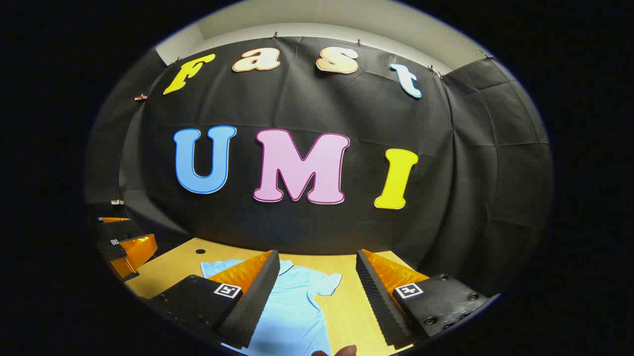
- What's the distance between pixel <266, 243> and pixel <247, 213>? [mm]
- Approximately 183 mm.
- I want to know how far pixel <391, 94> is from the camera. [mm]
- Approximately 566 mm.
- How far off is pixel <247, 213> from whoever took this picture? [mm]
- Approximately 581 mm.
